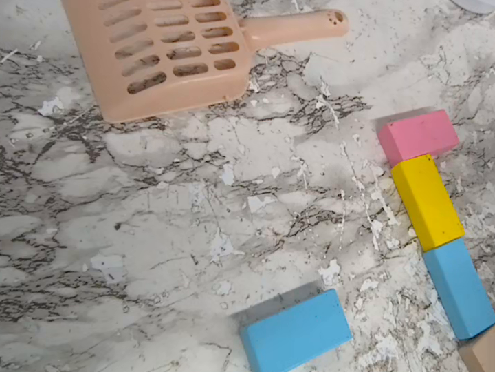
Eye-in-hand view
**From the image, estimate how long the light blue block seen at x=289, y=337 really is. Tell me briefly.**
Physically, the light blue block seen at x=289, y=337 is about 5.9 cm in length.

